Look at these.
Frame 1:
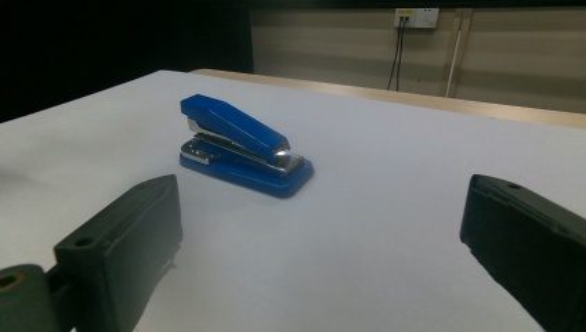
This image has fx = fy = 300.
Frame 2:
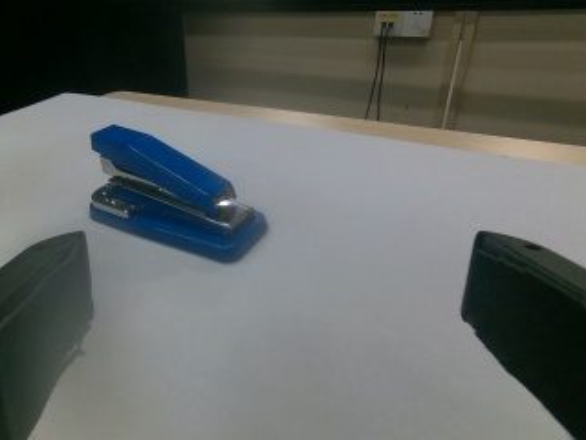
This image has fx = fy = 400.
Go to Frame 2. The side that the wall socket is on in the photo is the right.
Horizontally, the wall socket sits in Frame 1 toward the right.
